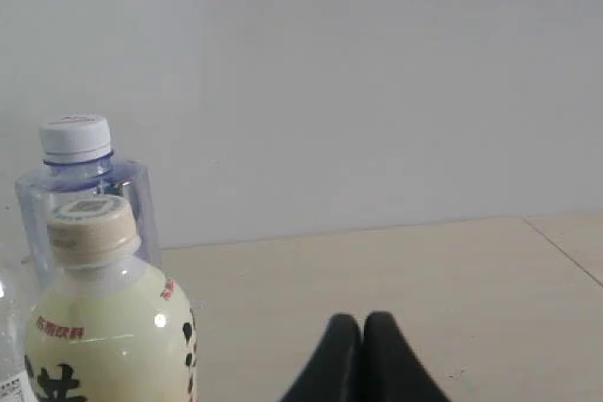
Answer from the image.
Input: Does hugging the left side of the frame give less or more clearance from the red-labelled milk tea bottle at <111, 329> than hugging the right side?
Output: less
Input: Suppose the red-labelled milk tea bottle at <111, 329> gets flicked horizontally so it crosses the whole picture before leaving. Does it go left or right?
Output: right
